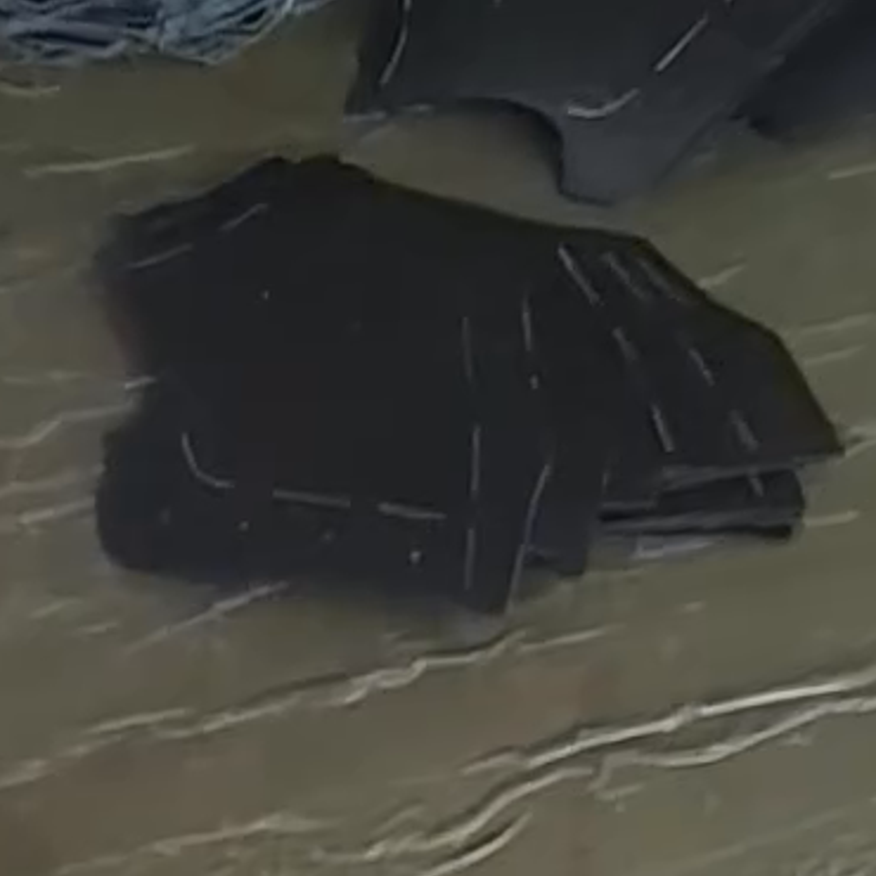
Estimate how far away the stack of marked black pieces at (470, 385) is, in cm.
38.5
